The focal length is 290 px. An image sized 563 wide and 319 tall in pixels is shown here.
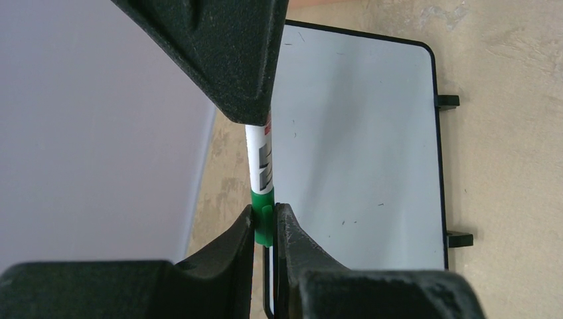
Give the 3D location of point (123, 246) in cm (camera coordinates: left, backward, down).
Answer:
(34.6, -60.2, 18.0)

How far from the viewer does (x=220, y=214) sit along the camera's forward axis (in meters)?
0.617

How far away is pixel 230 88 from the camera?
0.087 m

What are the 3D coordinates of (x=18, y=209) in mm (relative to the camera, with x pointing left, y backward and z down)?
(437, -463, 77)

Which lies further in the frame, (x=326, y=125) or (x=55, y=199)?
(x=55, y=199)

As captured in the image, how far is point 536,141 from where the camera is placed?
0.295 metres

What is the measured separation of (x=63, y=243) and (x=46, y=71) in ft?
0.996

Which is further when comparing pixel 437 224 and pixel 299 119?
pixel 437 224

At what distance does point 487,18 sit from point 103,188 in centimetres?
66.6

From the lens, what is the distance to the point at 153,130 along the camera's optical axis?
592 millimetres

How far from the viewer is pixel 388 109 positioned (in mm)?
316

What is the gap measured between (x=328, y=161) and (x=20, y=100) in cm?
48.2

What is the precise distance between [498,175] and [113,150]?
0.614m

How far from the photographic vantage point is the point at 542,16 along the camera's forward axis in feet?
0.990

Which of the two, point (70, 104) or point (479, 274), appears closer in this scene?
point (479, 274)

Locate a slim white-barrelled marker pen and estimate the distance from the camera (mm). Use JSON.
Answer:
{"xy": [259, 156], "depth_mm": 117}

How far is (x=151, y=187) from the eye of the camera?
619mm

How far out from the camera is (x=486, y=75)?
1.077ft
